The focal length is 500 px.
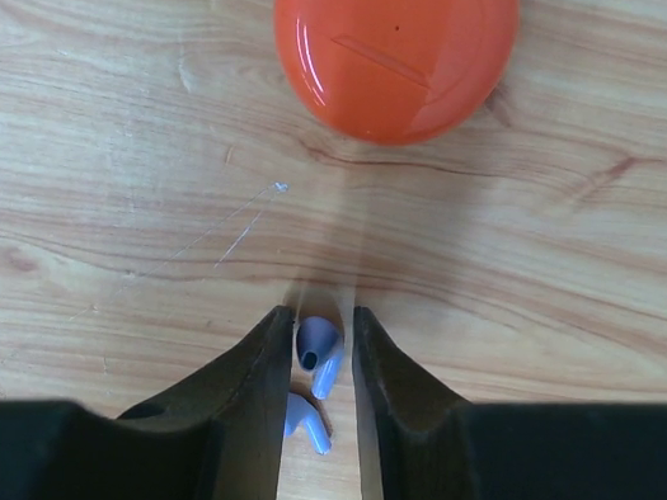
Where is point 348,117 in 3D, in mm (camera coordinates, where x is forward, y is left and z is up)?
(108, -3, 29)

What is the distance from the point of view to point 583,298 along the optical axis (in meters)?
0.146

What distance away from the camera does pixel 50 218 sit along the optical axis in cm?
14.2

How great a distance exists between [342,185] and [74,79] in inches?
2.84

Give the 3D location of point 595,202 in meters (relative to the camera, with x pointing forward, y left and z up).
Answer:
(0.132, -0.071, 0.013)

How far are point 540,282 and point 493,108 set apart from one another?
0.178ft

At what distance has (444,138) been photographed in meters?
0.126

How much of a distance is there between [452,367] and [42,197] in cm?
13.3

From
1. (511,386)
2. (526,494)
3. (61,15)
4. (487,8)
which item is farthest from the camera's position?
(511,386)

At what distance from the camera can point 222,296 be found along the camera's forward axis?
0.152 m

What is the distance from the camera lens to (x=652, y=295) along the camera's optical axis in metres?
0.144

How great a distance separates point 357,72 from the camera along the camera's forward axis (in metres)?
0.102

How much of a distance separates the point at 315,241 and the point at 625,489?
11.5 centimetres

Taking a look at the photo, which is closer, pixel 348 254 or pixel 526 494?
pixel 526 494

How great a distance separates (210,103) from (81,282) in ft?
0.232

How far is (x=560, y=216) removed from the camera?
0.440 feet

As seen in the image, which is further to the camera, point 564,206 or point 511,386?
point 511,386

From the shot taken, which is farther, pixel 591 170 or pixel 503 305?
pixel 503 305

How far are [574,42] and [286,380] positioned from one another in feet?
0.371

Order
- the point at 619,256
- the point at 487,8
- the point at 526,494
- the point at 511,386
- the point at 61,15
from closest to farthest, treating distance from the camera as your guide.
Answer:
the point at 526,494
the point at 487,8
the point at 61,15
the point at 619,256
the point at 511,386

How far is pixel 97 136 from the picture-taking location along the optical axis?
130 millimetres

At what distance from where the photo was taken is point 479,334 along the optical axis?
154mm

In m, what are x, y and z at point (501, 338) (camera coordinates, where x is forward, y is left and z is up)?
(0.154, -0.053, -0.028)
